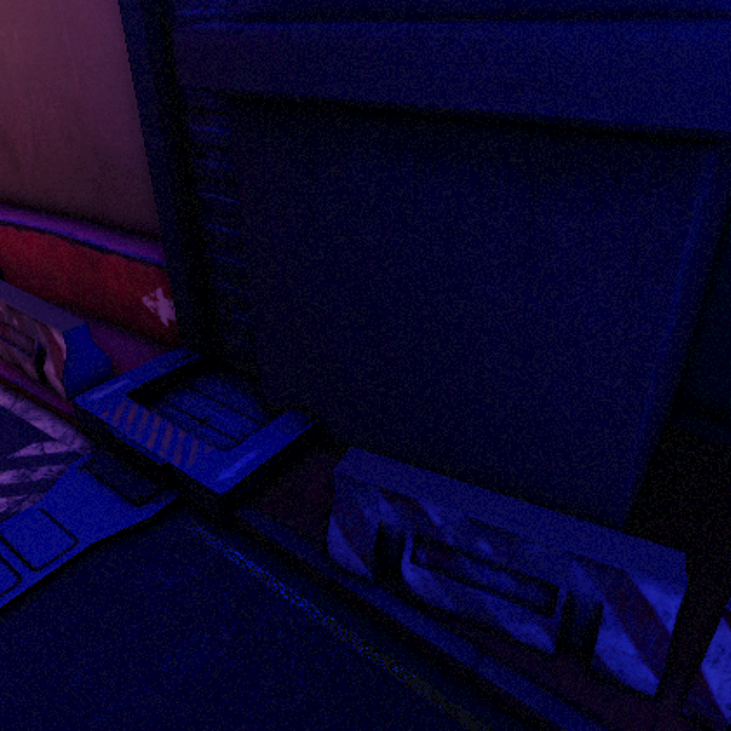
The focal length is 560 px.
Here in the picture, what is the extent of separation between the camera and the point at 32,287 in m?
9.39

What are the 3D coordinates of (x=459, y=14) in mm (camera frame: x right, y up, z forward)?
(594, 2218, 3271)

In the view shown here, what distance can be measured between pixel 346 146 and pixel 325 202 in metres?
0.54

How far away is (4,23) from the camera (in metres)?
7.63

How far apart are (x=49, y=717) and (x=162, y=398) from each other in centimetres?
337

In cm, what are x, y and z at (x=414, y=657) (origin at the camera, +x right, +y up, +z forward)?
(37, -211, 432)

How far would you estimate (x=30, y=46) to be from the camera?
7.60 meters

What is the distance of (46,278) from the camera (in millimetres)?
9071

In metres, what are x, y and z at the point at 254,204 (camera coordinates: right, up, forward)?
(-1.04, 1.54, 5.15)

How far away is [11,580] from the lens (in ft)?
16.0

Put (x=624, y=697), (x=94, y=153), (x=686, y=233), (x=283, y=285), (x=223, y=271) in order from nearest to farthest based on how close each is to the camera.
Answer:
1. (x=686, y=233)
2. (x=624, y=697)
3. (x=283, y=285)
4. (x=223, y=271)
5. (x=94, y=153)

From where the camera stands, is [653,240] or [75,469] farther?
[75,469]

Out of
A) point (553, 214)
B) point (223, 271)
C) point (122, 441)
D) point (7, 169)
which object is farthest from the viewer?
point (7, 169)

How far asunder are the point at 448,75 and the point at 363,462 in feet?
9.41

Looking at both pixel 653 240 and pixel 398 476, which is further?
pixel 398 476

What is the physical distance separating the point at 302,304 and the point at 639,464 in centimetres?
321

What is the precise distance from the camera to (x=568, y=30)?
2.72 m

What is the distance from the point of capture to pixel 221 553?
5.15 m

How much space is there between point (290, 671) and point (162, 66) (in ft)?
18.2

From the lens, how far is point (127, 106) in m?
7.07

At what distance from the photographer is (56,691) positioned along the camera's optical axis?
166 inches

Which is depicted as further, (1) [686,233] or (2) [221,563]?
(2) [221,563]

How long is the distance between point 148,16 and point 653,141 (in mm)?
4838
